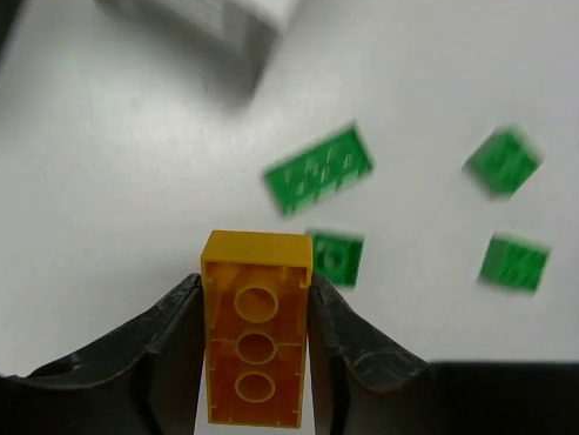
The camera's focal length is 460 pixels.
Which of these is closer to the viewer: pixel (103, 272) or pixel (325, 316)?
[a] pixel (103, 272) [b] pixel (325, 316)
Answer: b
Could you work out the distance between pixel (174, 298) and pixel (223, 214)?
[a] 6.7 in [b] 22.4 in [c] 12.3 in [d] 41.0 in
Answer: a
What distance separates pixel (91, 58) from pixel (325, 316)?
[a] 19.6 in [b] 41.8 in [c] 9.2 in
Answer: c
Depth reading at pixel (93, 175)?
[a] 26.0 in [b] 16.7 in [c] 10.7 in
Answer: c
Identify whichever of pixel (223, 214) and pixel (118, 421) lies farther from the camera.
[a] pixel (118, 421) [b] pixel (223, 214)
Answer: b
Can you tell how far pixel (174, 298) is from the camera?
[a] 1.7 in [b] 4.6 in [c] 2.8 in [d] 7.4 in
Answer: b
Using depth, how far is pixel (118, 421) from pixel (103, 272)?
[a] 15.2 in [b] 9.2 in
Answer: b
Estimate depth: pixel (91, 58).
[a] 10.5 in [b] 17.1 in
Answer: a
